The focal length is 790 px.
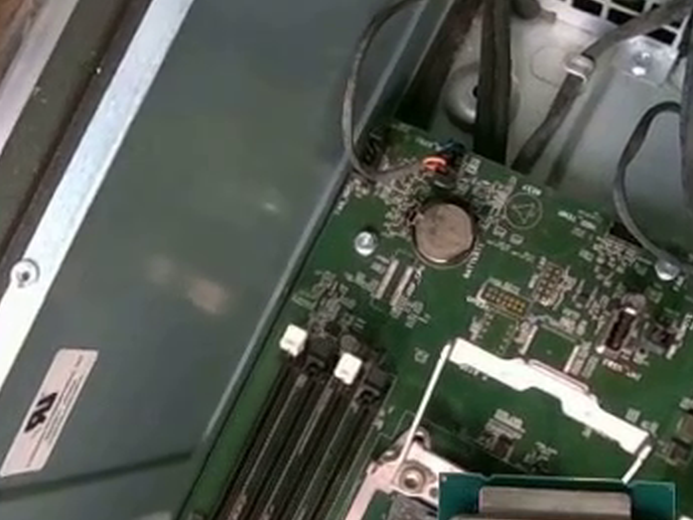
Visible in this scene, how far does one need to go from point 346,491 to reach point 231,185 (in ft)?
0.387

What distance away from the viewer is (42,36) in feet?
1.105

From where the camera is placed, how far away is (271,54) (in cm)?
19.0

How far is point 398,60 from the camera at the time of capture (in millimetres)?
275

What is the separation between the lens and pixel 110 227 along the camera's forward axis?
15.6cm

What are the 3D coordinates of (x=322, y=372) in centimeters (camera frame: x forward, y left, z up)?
(26.1, 0.8, -3.8)

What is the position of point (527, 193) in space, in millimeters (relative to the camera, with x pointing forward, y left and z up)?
(265, -61, 22)

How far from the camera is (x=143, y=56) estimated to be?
0.132 m

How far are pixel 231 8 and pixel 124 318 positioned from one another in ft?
0.236

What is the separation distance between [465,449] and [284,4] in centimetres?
15.0

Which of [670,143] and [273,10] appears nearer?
[273,10]

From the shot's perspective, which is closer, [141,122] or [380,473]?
[141,122]

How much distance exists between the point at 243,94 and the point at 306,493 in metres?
0.142

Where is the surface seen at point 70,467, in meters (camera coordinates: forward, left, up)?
(0.190, 0.067, -0.050)

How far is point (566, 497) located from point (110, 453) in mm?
119

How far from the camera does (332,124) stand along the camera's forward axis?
9.74 inches

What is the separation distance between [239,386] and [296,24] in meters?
0.129

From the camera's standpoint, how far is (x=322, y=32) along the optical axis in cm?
21.1

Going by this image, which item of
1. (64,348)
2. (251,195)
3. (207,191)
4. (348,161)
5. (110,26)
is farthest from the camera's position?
(348,161)

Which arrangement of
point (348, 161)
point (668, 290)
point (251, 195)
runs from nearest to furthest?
point (251, 195), point (668, 290), point (348, 161)

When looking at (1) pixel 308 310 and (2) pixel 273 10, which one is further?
(1) pixel 308 310

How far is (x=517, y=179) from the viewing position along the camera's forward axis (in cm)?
26.6

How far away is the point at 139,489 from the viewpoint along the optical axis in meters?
0.235
